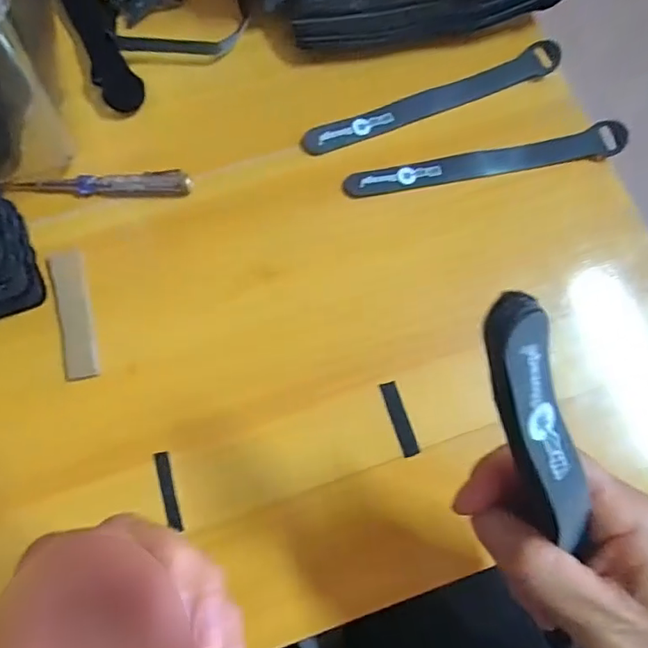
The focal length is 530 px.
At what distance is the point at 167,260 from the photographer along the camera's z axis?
350 mm

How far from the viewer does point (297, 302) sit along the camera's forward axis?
1.156 ft

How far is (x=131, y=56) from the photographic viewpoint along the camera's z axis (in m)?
0.39

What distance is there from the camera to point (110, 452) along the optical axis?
1.051 feet

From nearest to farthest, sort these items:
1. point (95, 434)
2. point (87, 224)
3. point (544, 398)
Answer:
point (544, 398), point (95, 434), point (87, 224)

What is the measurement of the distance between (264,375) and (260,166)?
14.7 cm

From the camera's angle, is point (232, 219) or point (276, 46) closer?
point (232, 219)

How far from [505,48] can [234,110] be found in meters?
0.21

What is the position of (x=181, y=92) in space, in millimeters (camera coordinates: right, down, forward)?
(-107, -173, 396)

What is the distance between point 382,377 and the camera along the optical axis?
33.9cm

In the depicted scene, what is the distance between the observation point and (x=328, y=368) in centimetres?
34.4

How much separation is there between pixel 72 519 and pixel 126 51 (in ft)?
1.07

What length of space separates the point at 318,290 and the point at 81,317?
0.504 ft

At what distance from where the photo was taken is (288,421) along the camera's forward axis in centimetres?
33.7

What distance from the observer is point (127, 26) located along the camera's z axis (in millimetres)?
407

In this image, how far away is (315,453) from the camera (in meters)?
0.33

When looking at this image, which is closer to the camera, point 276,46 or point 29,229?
point 29,229

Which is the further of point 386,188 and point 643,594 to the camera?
point 386,188

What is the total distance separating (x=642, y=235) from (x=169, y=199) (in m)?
0.32

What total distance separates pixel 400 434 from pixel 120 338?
0.613 feet

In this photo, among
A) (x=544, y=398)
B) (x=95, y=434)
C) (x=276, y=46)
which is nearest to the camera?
(x=544, y=398)

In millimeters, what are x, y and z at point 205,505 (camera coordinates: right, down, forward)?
(-71, 109, 317)

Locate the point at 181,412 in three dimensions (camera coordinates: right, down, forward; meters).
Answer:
(-0.089, 0.056, 0.332)
